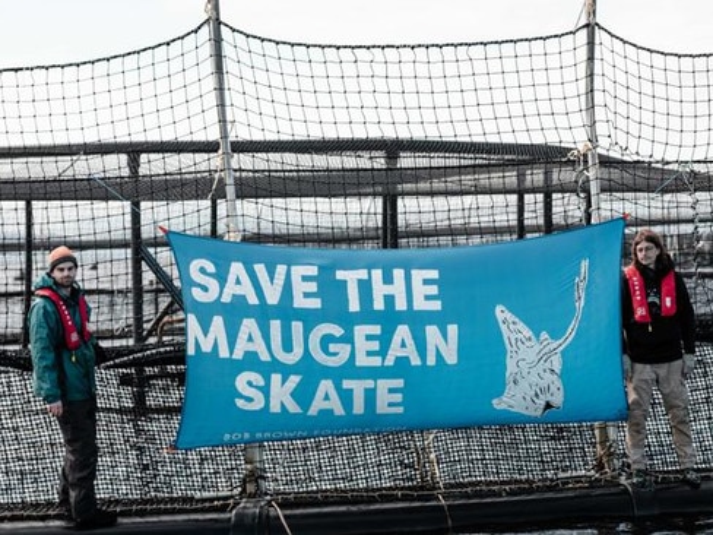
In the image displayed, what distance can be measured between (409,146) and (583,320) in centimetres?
343

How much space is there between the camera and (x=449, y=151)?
1002 cm

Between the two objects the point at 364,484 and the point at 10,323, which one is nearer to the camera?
the point at 364,484

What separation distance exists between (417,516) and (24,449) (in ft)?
13.7

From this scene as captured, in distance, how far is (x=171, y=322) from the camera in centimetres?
1293

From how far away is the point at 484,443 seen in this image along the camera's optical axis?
29.3 feet

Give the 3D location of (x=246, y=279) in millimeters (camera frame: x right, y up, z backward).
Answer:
(-655, -74, -6396)

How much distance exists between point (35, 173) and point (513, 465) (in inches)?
230

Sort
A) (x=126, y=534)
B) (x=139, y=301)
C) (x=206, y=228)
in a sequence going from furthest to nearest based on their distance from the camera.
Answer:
(x=206, y=228)
(x=139, y=301)
(x=126, y=534)

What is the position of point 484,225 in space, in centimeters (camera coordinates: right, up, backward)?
(237, 77, -1983)

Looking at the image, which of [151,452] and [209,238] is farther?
[151,452]

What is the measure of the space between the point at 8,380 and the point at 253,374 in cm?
360

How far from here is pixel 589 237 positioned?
680 cm

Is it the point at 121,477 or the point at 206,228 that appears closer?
the point at 121,477

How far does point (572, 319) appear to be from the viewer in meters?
6.76

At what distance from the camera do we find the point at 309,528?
6.46 m

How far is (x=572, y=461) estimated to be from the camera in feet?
26.2

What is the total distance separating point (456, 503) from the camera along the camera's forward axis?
22.0 feet

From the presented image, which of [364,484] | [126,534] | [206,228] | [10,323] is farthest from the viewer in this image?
[10,323]

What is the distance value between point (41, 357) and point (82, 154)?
120 inches

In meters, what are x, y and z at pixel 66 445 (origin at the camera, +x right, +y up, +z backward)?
(-1.68, -1.03, -6.27)

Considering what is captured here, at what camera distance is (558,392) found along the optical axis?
22.1 feet

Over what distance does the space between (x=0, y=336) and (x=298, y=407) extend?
10031 mm
